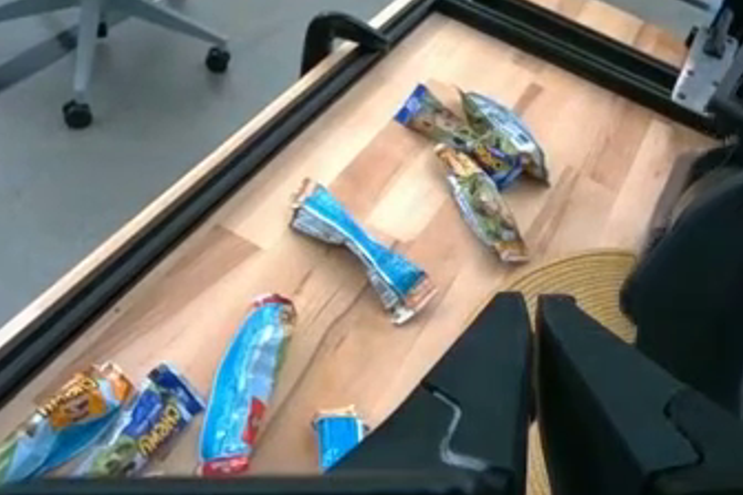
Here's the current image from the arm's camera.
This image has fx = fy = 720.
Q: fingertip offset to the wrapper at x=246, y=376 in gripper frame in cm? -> 14.5 centimeters left, 19.5 centimeters down and 27.5 centimeters forward
